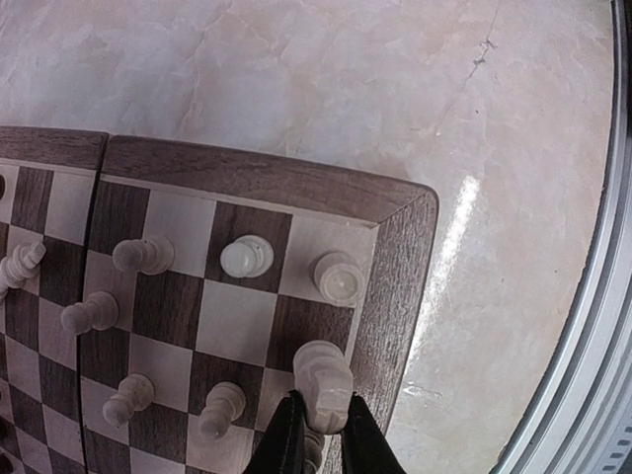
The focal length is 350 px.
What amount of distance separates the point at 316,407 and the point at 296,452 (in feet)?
0.040

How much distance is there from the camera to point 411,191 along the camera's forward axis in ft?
0.431

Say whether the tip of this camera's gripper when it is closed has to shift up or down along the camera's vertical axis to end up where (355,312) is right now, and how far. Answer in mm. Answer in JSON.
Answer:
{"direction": "up", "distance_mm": 22}

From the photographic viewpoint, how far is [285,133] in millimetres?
157

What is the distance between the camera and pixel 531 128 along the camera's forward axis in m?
0.156

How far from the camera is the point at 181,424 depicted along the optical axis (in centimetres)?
13.1

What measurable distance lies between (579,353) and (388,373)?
0.126 meters

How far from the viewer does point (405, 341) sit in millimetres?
132

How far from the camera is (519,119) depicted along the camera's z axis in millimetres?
156

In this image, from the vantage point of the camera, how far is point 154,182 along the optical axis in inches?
5.15

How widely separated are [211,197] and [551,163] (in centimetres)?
17.0

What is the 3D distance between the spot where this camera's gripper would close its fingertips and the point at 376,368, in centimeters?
4.3

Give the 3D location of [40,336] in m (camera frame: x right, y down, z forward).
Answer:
(-0.138, 0.049, 0.131)

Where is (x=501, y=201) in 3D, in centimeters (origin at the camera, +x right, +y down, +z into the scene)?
(9.1, -1.8, 15.6)

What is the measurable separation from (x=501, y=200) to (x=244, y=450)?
16.8 centimetres

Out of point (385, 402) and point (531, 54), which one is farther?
point (531, 54)

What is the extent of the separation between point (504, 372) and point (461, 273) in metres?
0.061

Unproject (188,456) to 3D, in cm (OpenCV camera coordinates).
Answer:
(-5.9, 10.1, 13.1)

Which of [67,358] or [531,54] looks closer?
[67,358]

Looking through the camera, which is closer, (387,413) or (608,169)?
(387,413)

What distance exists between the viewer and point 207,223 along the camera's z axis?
13.1 centimetres

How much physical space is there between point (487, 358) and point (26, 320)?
0.237m

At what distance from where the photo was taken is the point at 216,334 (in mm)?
131

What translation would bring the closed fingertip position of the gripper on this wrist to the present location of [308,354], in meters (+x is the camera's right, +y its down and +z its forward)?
(-0.004, -0.014, 0.013)

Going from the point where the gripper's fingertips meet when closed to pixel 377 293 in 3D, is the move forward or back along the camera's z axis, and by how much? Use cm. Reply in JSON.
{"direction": "forward", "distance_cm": 3.7}
